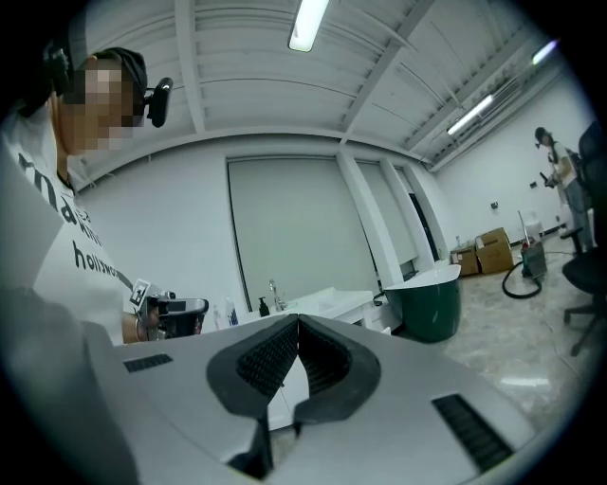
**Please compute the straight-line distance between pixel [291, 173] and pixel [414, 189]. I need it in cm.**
It's about 234.0 cm.

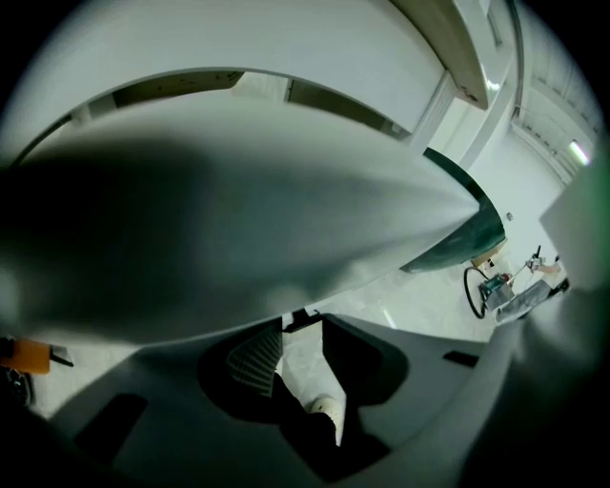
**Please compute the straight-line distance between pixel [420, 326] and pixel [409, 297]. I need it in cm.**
It's about 18.8 cm.

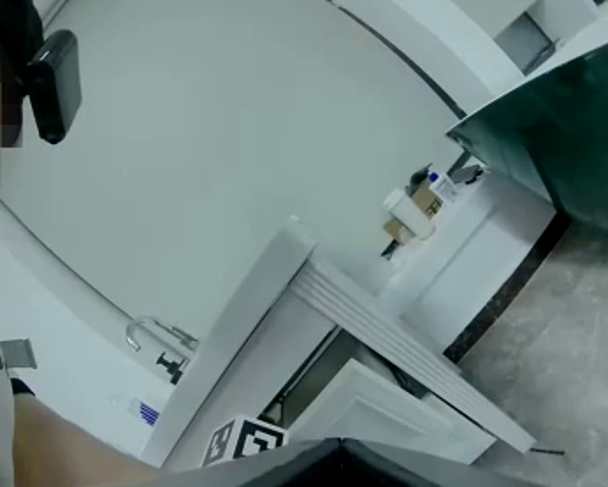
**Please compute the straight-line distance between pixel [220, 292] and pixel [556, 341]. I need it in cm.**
It's about 116.4 cm.

